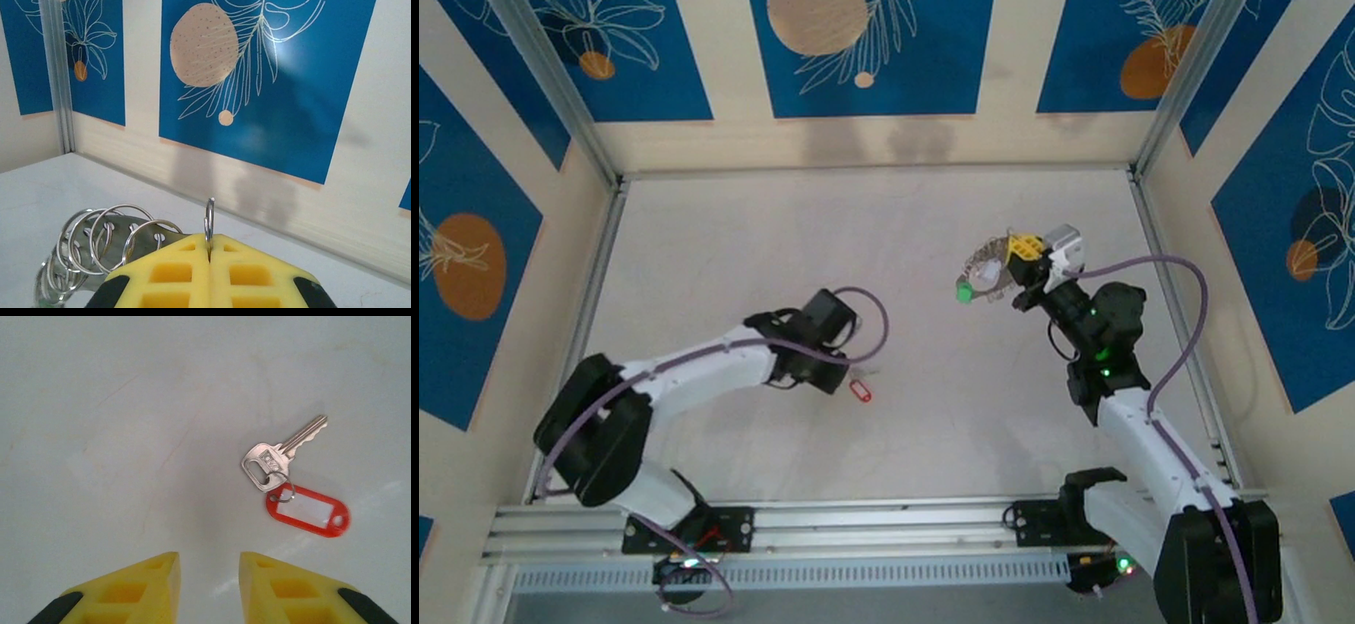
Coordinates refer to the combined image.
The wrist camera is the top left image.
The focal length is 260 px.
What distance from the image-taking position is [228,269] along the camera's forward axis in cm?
6.9

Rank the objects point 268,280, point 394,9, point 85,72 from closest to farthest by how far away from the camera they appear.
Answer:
point 268,280 < point 394,9 < point 85,72

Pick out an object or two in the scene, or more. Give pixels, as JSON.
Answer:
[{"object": "keyring", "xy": [208, 219]}]

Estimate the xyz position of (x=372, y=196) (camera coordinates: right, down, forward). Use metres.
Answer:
(0.302, 0.077, 0.466)

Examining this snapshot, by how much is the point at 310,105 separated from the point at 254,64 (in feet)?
0.441

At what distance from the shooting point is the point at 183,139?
654 millimetres

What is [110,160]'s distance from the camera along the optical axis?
0.826 metres

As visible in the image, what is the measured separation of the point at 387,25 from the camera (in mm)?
391

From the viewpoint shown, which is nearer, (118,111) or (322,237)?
(322,237)

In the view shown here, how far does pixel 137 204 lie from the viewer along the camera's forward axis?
0.616 metres

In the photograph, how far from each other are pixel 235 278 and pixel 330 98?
1.515 ft

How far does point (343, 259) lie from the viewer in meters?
0.501

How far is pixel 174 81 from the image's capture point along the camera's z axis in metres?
0.619

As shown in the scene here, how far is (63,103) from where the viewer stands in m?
0.843

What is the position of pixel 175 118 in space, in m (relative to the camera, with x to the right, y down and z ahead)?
(-0.075, -0.088, 0.648)

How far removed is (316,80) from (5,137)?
32.62 inches

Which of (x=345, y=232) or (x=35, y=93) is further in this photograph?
(x=35, y=93)

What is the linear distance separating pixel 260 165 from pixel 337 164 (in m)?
0.150
